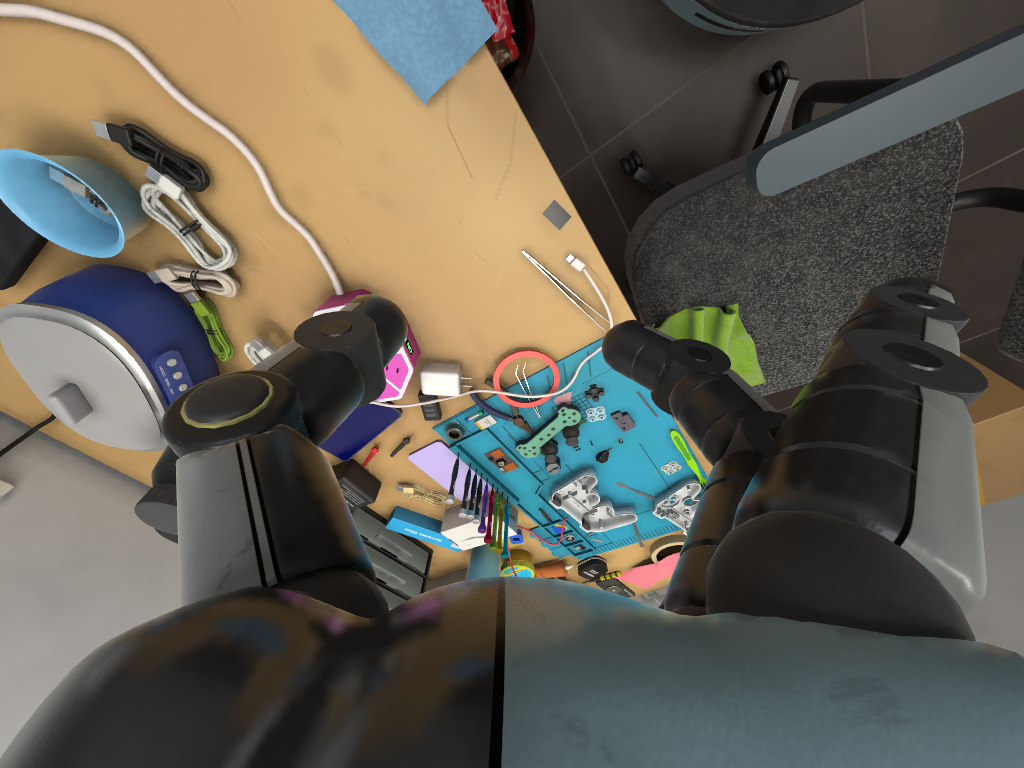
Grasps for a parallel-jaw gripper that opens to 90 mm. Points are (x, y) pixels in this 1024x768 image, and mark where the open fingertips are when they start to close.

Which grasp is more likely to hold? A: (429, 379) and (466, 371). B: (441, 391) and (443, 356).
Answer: B

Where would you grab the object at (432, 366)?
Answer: [[449, 350], [451, 398]]

